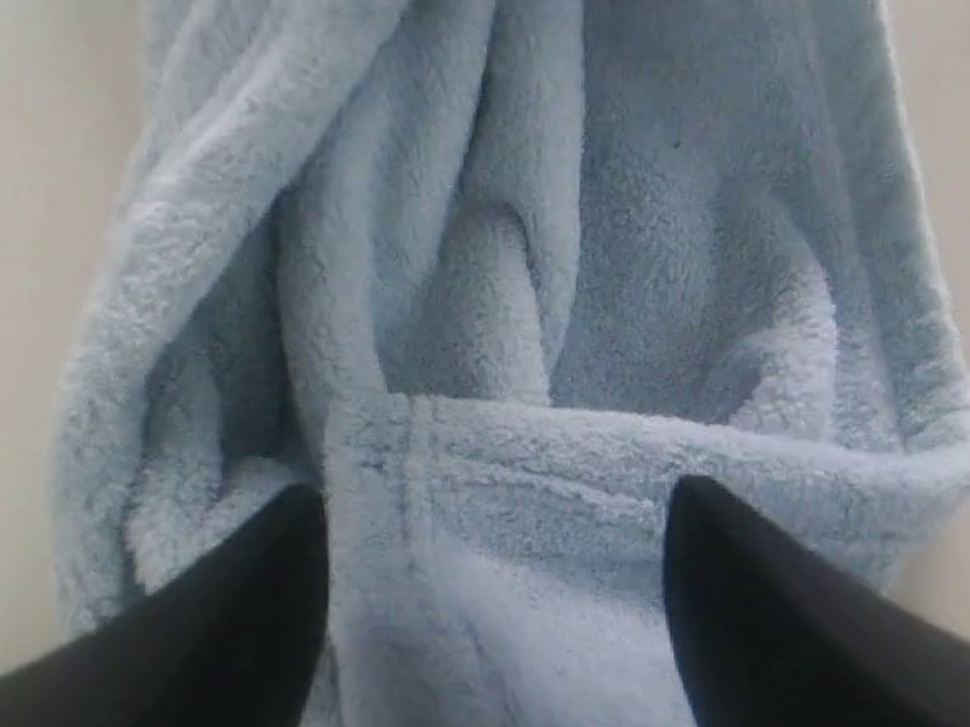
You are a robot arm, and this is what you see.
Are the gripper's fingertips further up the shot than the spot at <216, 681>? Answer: Yes
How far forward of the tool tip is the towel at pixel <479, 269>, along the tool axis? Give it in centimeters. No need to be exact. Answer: 8 cm
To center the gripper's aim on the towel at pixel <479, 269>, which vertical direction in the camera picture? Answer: Up
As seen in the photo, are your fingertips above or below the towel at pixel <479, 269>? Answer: Below
